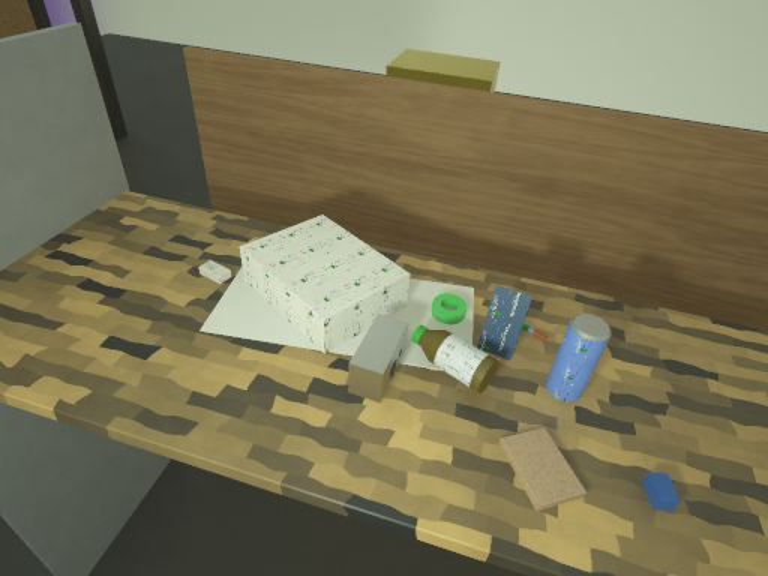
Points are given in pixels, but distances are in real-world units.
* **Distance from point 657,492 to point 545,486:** 13.3cm
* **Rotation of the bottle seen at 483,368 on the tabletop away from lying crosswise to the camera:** 40 degrees
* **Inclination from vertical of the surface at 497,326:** 16 degrees
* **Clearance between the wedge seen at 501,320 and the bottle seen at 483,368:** 4.5cm
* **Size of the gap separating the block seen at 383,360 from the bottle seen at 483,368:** 0.8cm
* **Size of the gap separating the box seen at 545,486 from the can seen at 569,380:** 6.6cm
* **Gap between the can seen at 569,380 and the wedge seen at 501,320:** 6.2cm
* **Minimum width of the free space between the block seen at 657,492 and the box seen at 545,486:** 8.2cm
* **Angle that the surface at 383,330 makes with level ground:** 0 degrees
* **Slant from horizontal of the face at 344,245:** 0 degrees
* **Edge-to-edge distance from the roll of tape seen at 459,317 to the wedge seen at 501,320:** 4.4cm
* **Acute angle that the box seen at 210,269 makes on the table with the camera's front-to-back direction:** 61 degrees
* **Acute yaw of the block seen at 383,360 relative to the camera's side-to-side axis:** 70 degrees
